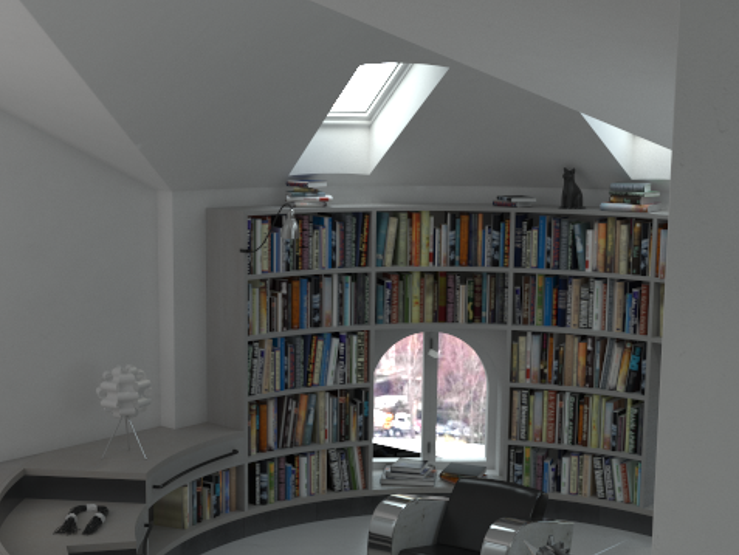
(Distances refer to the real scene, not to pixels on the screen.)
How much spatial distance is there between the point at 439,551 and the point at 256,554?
5.25 feet

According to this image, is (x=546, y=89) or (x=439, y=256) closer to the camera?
(x=546, y=89)

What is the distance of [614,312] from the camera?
29.0 ft

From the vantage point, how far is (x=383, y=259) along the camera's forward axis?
8.98 m

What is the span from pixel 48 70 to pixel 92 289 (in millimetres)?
1878

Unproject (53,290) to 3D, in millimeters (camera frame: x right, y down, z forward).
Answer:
(-1813, 77, 7863)

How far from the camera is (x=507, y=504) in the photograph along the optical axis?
7224 mm

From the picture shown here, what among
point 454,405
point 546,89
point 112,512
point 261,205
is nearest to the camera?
point 546,89

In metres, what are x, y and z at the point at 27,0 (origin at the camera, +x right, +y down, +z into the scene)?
(-1.40, -1.13, 5.67)

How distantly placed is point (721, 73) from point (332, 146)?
17.8ft

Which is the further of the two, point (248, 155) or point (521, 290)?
point (521, 290)

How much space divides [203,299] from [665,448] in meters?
5.15

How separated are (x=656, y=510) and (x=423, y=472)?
5489 mm

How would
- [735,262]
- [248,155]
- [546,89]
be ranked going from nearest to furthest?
[735,262] < [546,89] < [248,155]

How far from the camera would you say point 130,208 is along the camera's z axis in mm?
8258

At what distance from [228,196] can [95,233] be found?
0.98m

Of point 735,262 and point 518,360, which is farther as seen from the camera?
point 518,360

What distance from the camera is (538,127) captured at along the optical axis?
8536 mm

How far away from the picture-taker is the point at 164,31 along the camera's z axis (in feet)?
21.1

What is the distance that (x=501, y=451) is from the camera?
31.1 ft

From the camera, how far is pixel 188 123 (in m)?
7.50

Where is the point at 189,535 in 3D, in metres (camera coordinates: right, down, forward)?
(-1.07, 1.54, 8.13)

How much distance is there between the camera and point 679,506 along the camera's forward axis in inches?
150
